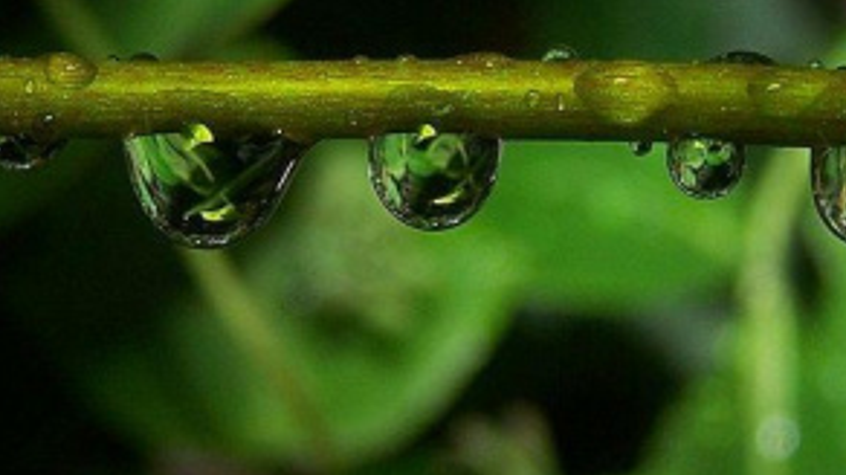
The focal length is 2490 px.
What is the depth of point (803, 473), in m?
0.111
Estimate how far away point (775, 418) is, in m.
0.113
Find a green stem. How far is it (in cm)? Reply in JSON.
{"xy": [102, 41], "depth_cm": 10.2}
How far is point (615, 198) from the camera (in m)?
0.117
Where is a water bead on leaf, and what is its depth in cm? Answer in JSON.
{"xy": [210, 181], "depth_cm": 6.6}
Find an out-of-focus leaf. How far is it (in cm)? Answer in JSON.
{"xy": [140, 18], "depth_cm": 10.2}
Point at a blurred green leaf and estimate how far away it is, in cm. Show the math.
Location: (328, 325)
Endpoints: (91, 406), (508, 267)
Size in pixels = sqrt((508 - 91)**2 + (406 - 267)**2) = 440 px
Actual size ~ 2.0 cm
Depth = focal length * actual size / size in pixels = 2490 * 2.0 / 440 = 11.3 cm
